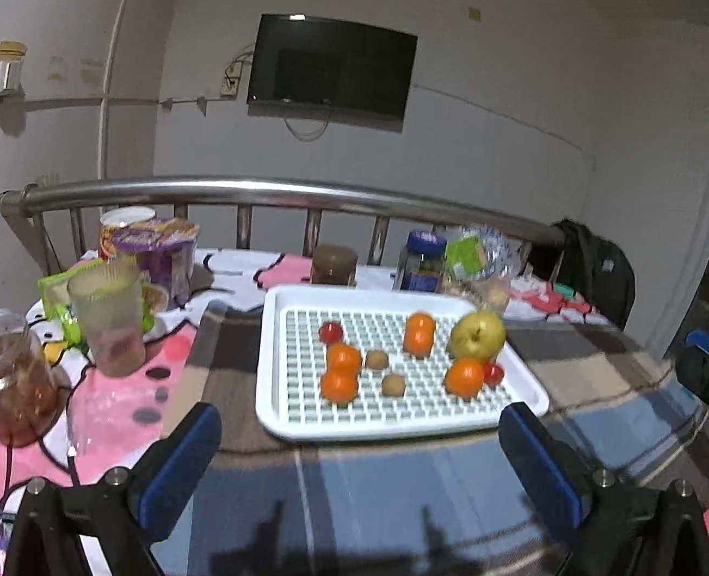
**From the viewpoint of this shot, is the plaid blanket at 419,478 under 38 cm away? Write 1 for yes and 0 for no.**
1

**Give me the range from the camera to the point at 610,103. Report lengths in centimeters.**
155.0 cm.

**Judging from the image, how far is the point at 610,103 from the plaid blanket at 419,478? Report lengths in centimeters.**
261.9 cm or so.

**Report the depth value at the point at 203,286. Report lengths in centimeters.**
Roughly 49.7 cm from the viewpoint.

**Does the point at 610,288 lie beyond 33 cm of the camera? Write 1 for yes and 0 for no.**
1

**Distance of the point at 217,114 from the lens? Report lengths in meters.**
1.400 m from the camera.

